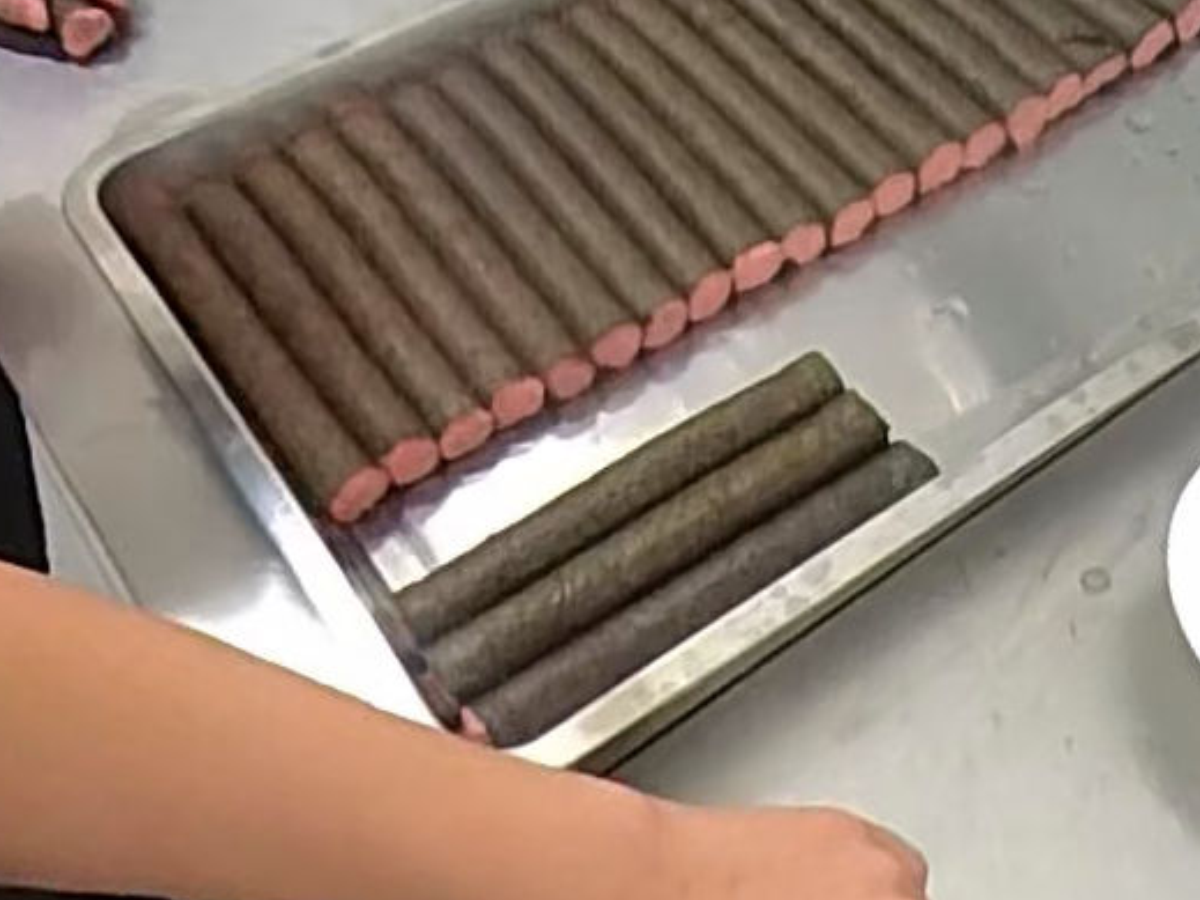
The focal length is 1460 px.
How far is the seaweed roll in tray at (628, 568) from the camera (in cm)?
56.2
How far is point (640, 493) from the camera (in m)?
0.565
